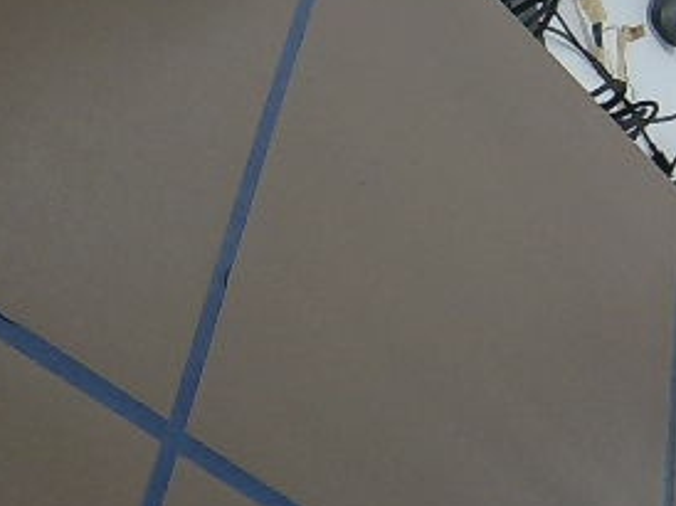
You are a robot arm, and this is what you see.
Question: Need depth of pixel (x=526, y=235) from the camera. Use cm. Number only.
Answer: 74.5

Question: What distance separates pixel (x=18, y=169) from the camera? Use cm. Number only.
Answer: 46.7

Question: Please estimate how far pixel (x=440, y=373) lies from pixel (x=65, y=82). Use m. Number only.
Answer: 0.271

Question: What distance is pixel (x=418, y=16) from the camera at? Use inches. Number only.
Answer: 28.0

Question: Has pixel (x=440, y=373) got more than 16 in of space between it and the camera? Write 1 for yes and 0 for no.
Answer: 1

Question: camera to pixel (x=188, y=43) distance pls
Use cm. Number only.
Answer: 55.7

